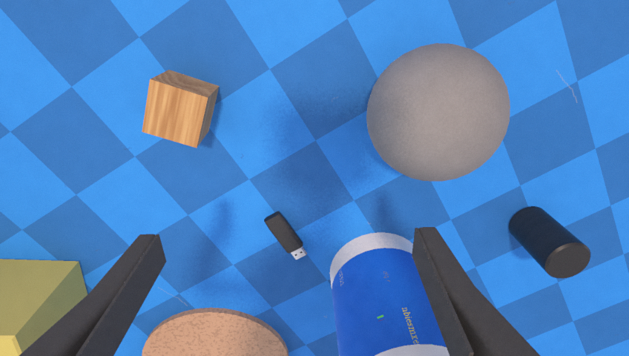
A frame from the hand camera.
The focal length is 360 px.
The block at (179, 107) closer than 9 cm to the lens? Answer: Nope.
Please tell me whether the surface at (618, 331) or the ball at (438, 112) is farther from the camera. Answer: The surface at (618, 331).
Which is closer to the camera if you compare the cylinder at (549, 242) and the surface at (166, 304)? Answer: The cylinder at (549, 242).
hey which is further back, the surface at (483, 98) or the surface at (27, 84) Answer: The surface at (27, 84).
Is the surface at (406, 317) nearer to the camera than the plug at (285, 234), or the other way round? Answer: The surface at (406, 317).
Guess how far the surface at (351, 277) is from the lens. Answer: 18.9 cm.
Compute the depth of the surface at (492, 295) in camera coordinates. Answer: 23.7 cm.
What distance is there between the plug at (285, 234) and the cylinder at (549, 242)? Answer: 13.6 cm.
